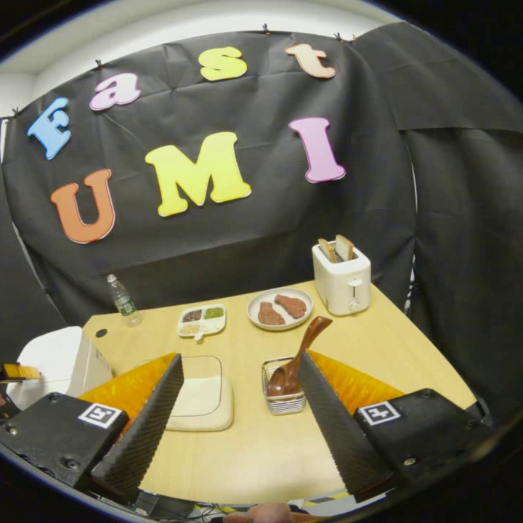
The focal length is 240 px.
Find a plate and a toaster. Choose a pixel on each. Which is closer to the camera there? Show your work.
Plate: pixel (266, 296), depth ≈ 76.5 cm
Toaster: pixel (343, 278), depth ≈ 54.9 cm
Comparison: 54.9 < 76.5
Answer: toaster
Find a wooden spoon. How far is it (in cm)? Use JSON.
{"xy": [285, 378], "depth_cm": 36.8}
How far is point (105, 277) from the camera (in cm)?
89.4
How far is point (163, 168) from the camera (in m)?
0.789
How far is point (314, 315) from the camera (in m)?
0.637
